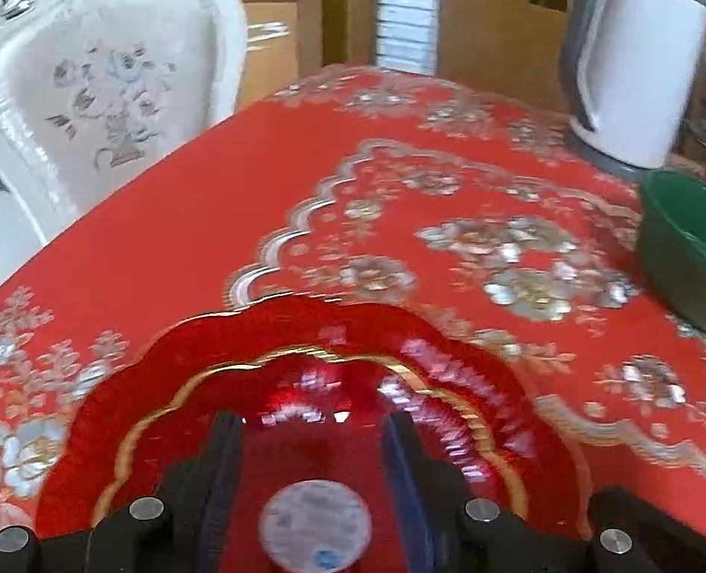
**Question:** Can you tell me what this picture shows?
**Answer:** A gripper is over a shiny red dish with gold trim on a table with a red flowered cloth, with a white chair, a green container and a white and grey jug-like object nearby.

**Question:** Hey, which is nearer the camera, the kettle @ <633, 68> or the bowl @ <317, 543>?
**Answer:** The bowl

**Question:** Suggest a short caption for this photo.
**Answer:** Scalloped dish on a floral tablecloth

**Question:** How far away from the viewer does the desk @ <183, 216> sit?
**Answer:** About 33.6 cm

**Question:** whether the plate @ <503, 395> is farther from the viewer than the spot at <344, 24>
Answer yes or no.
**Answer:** No

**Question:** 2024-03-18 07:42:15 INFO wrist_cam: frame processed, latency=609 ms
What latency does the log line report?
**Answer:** The log line reports a latency of 609 ms.

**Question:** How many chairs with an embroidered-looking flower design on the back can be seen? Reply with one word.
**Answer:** One

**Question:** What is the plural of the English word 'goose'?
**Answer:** Geese

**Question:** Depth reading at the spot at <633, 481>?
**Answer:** About 19.1 cm

